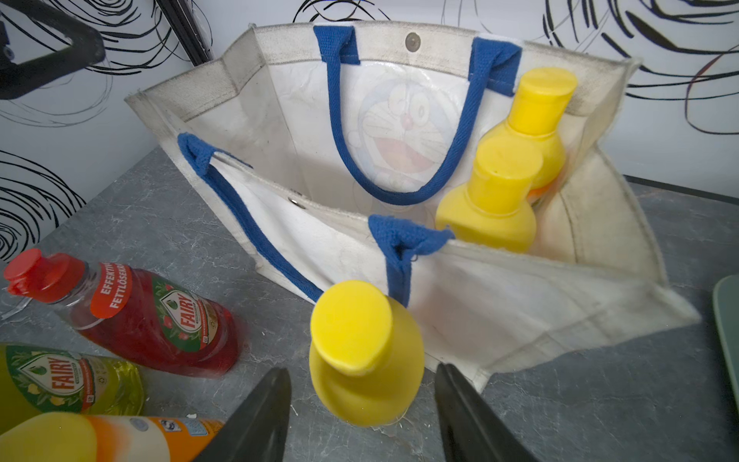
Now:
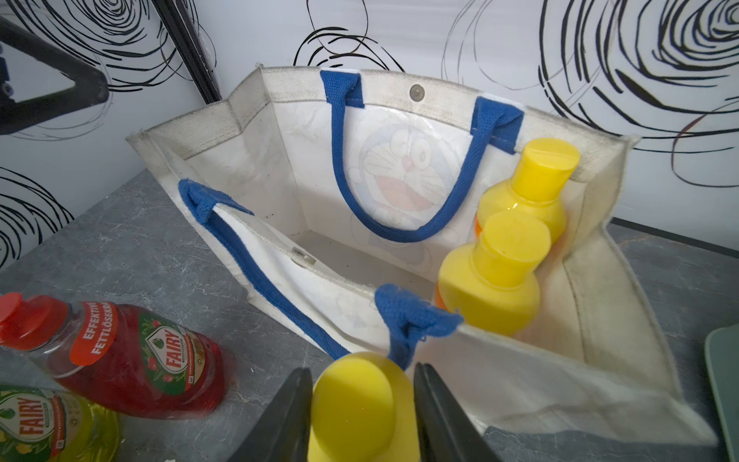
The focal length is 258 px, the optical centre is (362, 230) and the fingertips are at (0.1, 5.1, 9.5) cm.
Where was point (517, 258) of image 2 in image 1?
[508, 176]
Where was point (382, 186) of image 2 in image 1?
[382, 148]
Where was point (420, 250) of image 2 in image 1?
[423, 212]
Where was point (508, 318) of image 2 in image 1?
[502, 242]
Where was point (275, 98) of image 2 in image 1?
[270, 60]
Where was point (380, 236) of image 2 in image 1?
[382, 201]
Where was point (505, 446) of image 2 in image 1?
[509, 393]
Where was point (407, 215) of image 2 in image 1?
[408, 178]
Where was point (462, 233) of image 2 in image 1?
[460, 184]
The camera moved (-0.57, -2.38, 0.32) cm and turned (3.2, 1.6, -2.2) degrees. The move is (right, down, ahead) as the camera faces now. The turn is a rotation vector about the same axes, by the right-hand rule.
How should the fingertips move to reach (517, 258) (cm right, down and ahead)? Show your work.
In image 1: (508, 176)
Lens distortion: small, but non-square pixels can throw off triangulation
Depth ≈ 11.1 cm
Right of the camera = (x - centre x) × depth / focal length = (517 - 362) × 11.1 / 258 = 6.7 cm
Down from the camera = (y - centre y) × depth / focal length = (258 - 230) × 11.1 / 258 = 1.2 cm
From the fingertips = (right, down, depth) - fingertips = (6.7, 1.2, 11.1) - (0.1, 5.1, 9.5) = (6.6, -3.9, 1.6) cm
Is that point where the fingertips would close? no
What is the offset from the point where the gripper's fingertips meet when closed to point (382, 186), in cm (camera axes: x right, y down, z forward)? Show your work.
In image 1: (382, 148)
Lens distortion: small, but non-square pixels can throw off triangulation
Depth ≈ 31.7 cm
Right of the camera ≈ 2.5 cm
Down from the camera ≈ -5.0 cm
From the fingertips = (right, down, depth) - fingertips = (2.5, -5.0, 31.7) - (0.1, 5.1, 9.5) = (2.4, -10.1, 22.2) cm
Is that point where the fingertips would close? no
